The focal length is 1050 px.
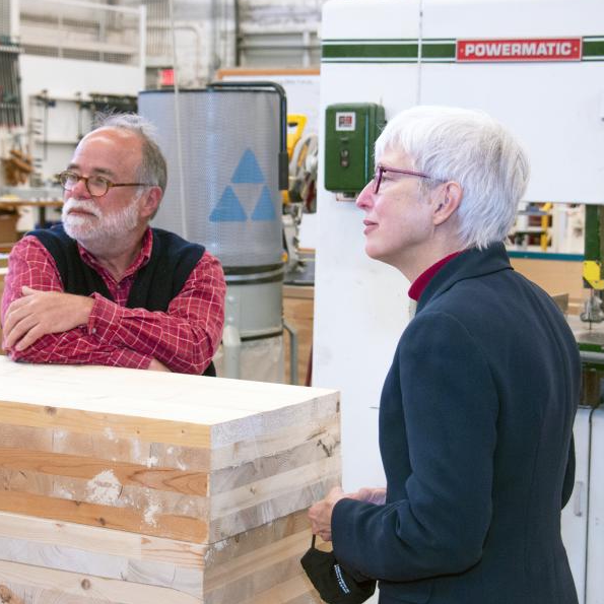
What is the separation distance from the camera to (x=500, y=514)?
128 centimetres

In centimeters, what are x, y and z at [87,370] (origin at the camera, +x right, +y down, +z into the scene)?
(-38, 12, 188)

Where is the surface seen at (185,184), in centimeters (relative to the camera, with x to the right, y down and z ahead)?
(-41, -41, 367)

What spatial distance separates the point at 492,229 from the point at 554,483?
1.10 feet

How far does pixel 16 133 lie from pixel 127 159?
27.2 ft

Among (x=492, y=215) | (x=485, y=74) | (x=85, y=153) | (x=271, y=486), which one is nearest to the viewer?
(x=492, y=215)

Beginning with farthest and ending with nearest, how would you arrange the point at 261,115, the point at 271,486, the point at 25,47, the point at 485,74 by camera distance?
the point at 25,47
the point at 261,115
the point at 485,74
the point at 271,486

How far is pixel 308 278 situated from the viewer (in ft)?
16.4

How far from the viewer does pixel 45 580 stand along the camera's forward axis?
5.18 ft

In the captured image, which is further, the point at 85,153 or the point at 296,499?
the point at 85,153

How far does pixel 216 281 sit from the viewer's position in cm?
221

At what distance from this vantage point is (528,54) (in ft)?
8.39

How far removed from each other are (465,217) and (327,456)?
0.55 metres

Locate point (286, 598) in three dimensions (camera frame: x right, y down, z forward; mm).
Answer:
(-24, 472, 1678)

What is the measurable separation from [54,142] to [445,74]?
27.2 feet

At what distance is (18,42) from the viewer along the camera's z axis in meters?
9.91

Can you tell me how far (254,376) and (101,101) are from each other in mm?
7304

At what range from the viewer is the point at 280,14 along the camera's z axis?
11457 millimetres

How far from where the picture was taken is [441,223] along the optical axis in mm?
1353

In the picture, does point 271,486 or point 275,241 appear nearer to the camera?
point 271,486

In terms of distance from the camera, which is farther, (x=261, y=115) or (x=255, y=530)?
(x=261, y=115)

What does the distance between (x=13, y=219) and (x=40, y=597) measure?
7.70 meters

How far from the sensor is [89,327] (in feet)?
6.40
